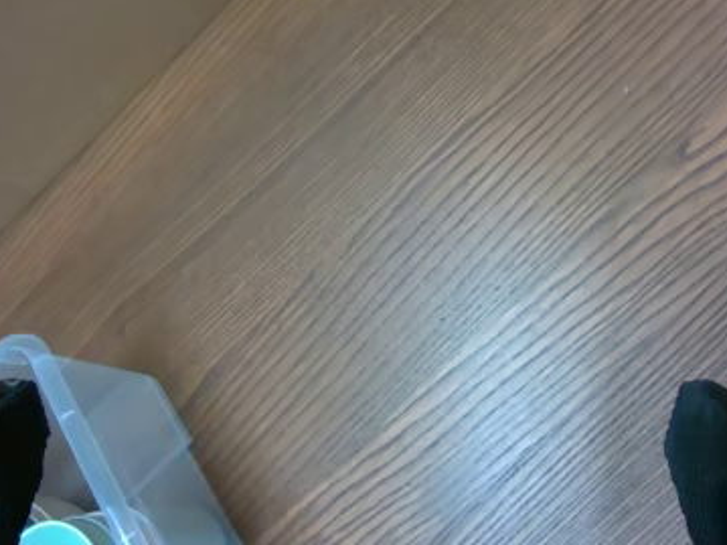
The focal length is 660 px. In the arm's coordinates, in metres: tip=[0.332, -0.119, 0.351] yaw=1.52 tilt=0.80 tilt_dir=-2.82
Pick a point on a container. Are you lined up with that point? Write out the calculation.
Container: at (120, 466)
Where the gripper would land, going straight down: (545, 393)
Offset right in the picture ≈ -0.235 m
Offset up in the picture ≈ -0.044 m
Picture right, in the arm's axes = (cos(yaw), sin(yaw)) = (cos(1.52), sin(1.52)) = (0.051, 0.999)
Picture up, in the arm's axes = (-sin(yaw), cos(yaw)) = (-0.999, 0.051)
Move = offset right × picture right + offset up × picture up = -0.235 × (0.051, 0.999) + (-0.044) × (-0.999, 0.051) = (0.032, -0.237) m
Goal = tip + move = (0.332, -0.119) + (0.032, -0.237) = (0.364, -0.356) m
Length of the move = √(0.032² + (-0.237)²) = 0.239 m
Lined up (within 0.02 m)? 0.239 ≥ 0.02, so no
